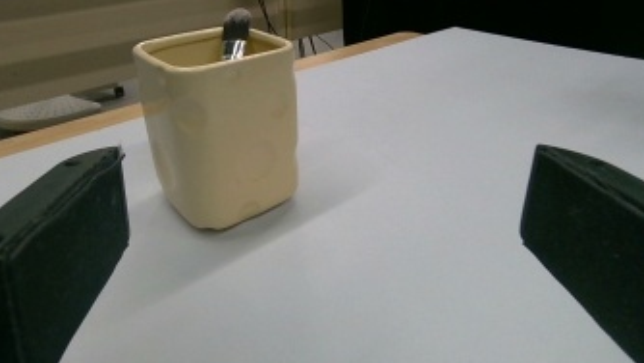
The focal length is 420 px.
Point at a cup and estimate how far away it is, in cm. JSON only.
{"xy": [218, 130], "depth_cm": 23.2}
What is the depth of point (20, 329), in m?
0.059
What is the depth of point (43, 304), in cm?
6.3
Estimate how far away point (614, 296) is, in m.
0.070
